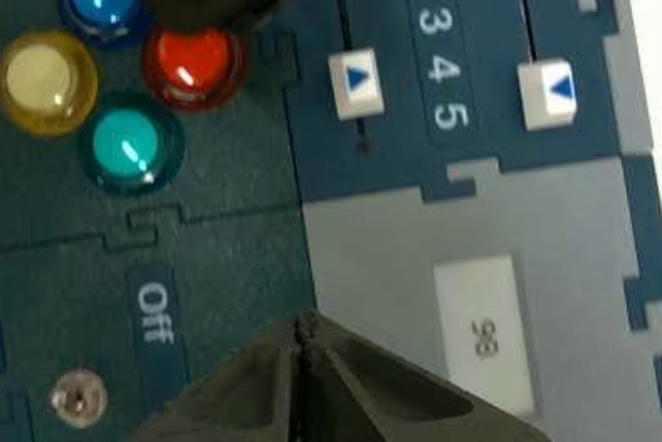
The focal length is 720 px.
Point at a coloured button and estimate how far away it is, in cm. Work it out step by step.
Location: (125, 98)
Edges: (90, 121), (176, 173)
Apparent size = sqrt((176 - 90)**2 + (173 - 121)**2) = 100 px
Physical size ~ 3.0 cm
Depth = focal length * physical size / apparent size = 720 * 3.0 / 100 = 21.6 cm
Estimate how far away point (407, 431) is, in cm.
8.5
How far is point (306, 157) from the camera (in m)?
0.22
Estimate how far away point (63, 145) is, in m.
0.22
